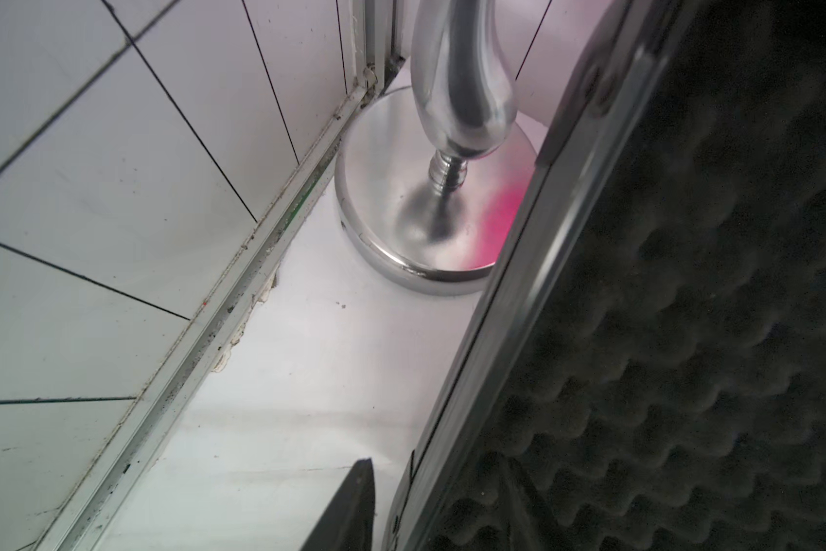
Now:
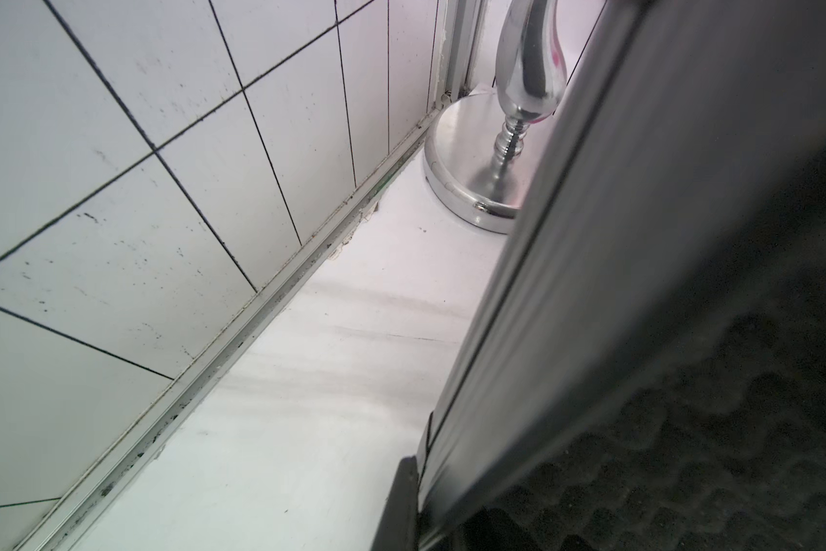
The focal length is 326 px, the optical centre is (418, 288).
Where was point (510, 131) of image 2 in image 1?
[446, 162]
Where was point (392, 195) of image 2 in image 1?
[297, 254]
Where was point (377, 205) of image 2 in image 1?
[276, 274]
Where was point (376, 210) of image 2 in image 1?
[275, 283]
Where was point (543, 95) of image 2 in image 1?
[487, 128]
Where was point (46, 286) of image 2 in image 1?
out of view
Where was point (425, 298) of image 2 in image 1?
[347, 408]
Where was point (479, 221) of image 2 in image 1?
[413, 283]
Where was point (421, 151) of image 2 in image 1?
[334, 175]
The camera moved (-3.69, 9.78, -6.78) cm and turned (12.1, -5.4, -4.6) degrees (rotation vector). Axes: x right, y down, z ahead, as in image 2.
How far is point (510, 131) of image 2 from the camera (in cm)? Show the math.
In image 1: (446, 162)
Lens distortion: small, but non-square pixels can throw off triangulation
Depth ≈ 28.1 cm
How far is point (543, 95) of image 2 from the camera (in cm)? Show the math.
In image 1: (487, 128)
Lens distortion: small, but non-square pixels can throw off triangulation
Depth ≈ 24.2 cm
